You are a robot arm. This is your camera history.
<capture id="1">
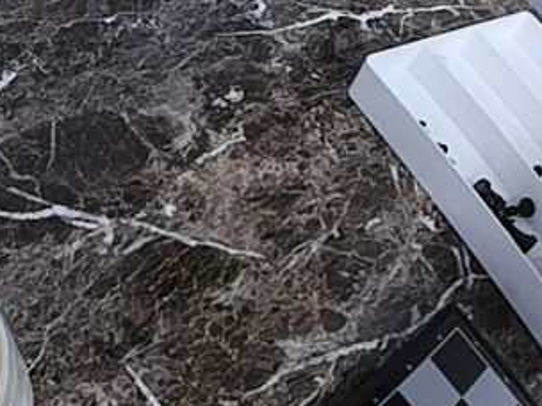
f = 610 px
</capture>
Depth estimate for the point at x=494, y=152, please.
Somewhere near 47.0 cm.

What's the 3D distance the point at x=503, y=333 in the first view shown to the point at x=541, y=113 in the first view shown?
roughly 21.8 cm

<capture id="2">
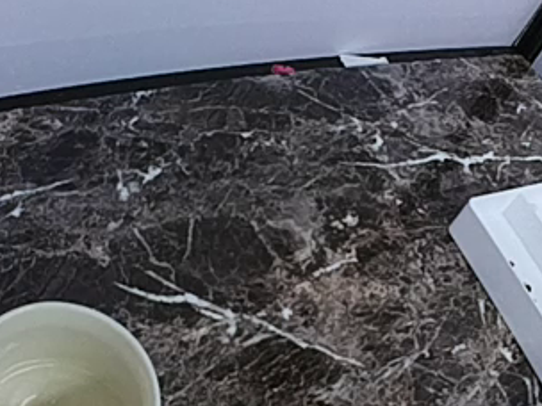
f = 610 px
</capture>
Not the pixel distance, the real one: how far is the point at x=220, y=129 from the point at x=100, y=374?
Best guess: 26.1 cm.

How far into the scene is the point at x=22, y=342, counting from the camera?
26.5 cm.

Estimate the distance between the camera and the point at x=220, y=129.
49.8 cm, roughly.

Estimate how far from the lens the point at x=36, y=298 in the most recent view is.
The point at x=36, y=298 in the most recent view sits about 35.3 cm away.

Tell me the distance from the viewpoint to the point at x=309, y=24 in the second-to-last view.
The point at x=309, y=24 in the second-to-last view sits about 49.9 cm away.

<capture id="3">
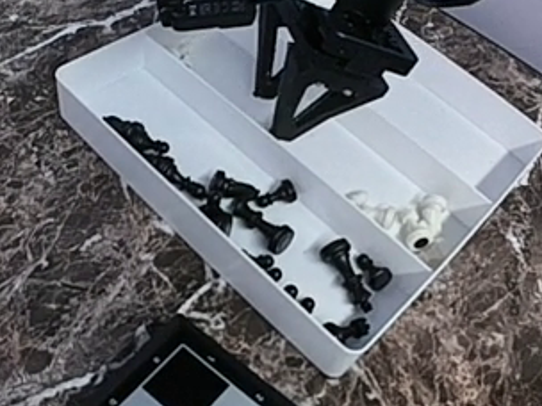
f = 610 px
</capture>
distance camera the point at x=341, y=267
It's roughly 36.0 cm from the lens.

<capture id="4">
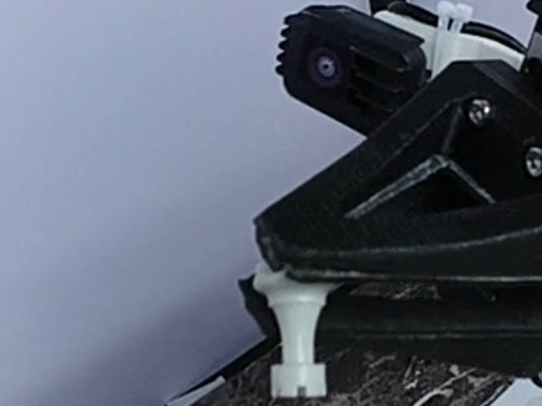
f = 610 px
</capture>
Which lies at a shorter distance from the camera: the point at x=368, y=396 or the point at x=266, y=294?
Looks like the point at x=266, y=294.

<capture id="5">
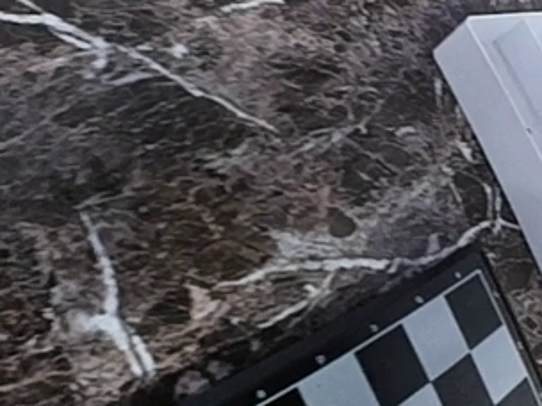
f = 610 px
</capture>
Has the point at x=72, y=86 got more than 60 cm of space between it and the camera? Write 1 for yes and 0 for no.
0

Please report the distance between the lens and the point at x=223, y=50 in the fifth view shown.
That's 30.8 cm.

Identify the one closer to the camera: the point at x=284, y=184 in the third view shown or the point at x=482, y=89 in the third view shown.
the point at x=284, y=184 in the third view shown

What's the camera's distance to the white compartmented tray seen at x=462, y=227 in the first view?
Around 42.4 cm.

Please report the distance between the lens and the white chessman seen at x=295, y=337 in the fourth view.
It's roughly 12.1 cm from the lens.

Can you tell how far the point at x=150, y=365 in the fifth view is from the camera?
It's 23.4 cm away.

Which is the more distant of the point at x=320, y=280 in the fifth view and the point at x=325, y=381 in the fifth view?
The more distant is the point at x=320, y=280 in the fifth view.

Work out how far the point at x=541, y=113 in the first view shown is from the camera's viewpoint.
About 50.6 cm.

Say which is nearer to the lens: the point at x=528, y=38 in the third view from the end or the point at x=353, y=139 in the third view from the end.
The point at x=353, y=139 in the third view from the end is in front.

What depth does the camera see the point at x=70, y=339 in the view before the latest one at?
The camera is 47.9 cm from the point at x=70, y=339 in the view before the latest one.

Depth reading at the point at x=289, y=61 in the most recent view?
That's 32.5 cm.

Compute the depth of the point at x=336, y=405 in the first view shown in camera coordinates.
It's roughly 33.0 cm from the lens.

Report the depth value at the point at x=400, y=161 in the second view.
About 54.9 cm from the camera.

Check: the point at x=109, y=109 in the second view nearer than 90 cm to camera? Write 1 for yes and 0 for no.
1

